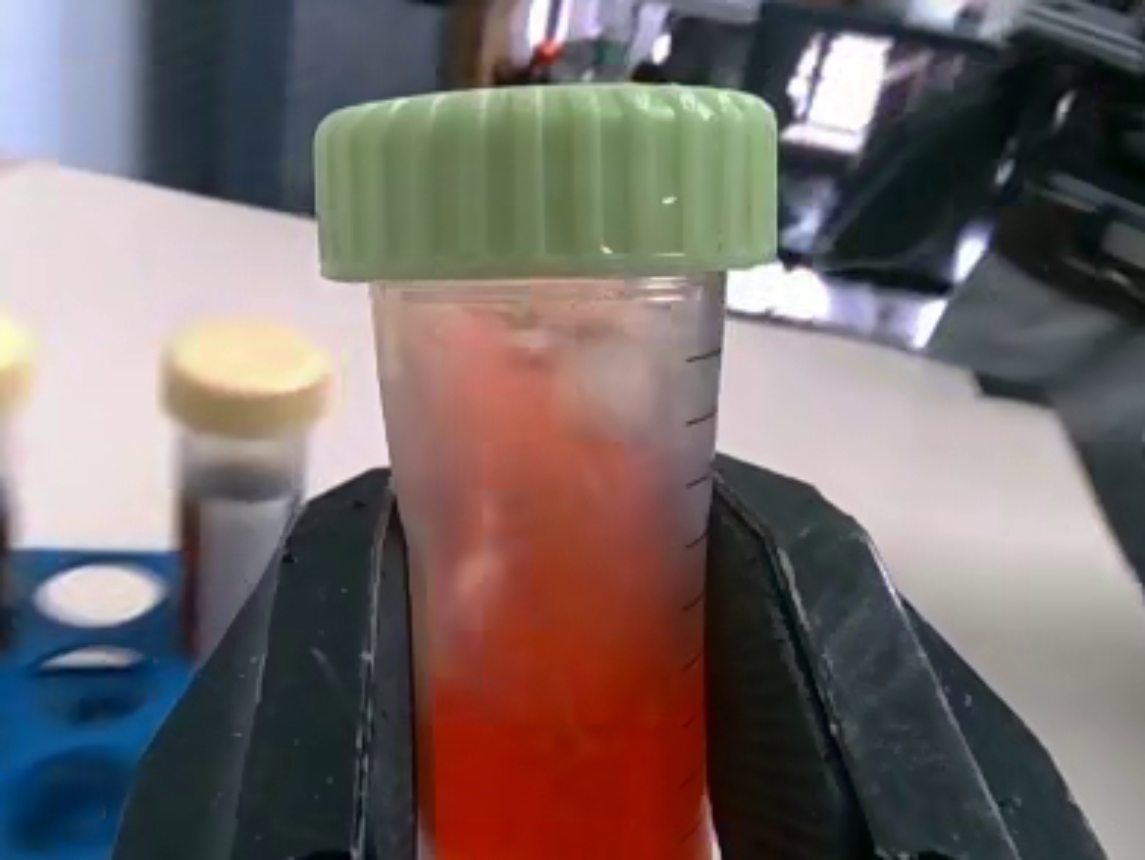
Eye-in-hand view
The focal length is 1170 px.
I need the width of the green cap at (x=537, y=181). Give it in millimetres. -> 12 mm.
